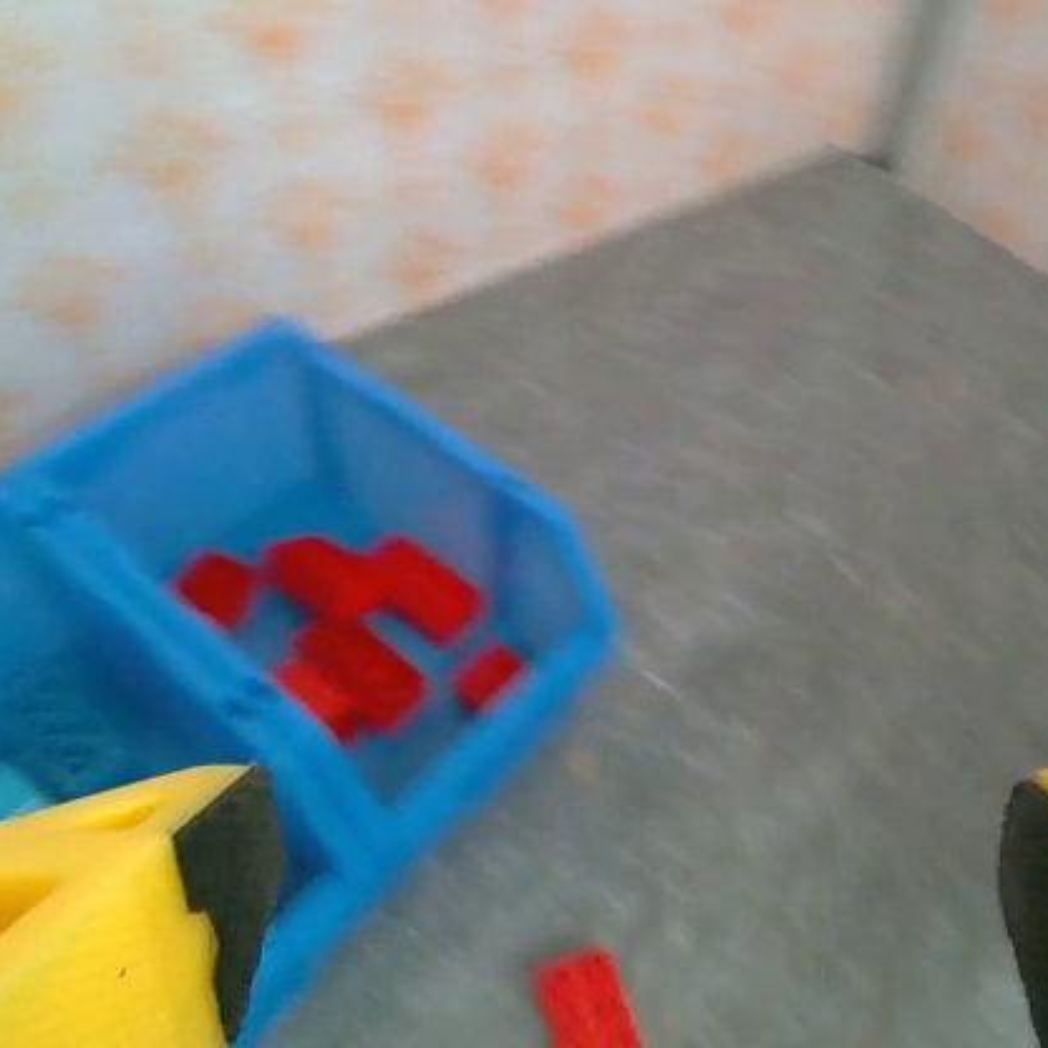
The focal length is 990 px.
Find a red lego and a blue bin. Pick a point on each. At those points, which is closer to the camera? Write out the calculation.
Red lego: at (217, 583), depth ~ 51.0 cm
Blue bin: at (26, 595), depth ~ 46.2 cm
Comparison: 46.2 < 51.0
Answer: blue bin
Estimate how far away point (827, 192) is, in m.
0.859
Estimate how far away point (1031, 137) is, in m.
0.831
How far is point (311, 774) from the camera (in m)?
0.366
